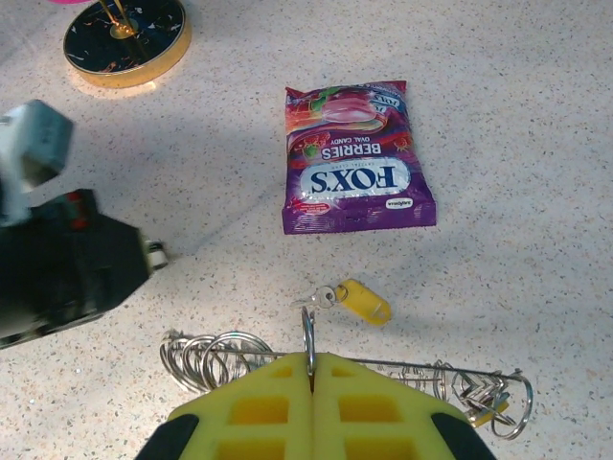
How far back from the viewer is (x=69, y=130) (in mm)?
227

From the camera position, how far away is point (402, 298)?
31.2 centimetres

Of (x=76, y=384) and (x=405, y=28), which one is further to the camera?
(x=405, y=28)

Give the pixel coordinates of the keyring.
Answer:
(206, 359)

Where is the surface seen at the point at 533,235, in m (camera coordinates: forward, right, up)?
(0.324, 0.196, -0.001)

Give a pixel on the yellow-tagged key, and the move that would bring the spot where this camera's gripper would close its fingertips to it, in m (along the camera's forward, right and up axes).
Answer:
[364, 301], offset (0.219, 0.046, -0.021)

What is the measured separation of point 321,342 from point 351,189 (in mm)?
133

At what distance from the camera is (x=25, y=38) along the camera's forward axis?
1.644ft

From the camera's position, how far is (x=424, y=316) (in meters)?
0.305

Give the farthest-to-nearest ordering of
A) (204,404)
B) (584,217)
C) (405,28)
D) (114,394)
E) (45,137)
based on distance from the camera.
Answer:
(405,28) > (584,217) > (114,394) > (45,137) > (204,404)

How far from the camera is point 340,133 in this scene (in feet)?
1.138

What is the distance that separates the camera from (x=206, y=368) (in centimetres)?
29.1

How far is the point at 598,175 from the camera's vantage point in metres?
0.341

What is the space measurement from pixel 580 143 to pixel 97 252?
1.372 feet

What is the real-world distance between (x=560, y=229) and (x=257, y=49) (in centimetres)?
37.9

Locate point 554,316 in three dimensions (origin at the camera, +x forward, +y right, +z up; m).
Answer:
(0.295, 0.196, -0.066)

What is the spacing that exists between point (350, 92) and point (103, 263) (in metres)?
0.275

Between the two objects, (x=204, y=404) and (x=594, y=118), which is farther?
(x=594, y=118)

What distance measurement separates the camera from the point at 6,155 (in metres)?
0.190

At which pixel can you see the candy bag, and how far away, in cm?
(352, 158), 33.6 cm
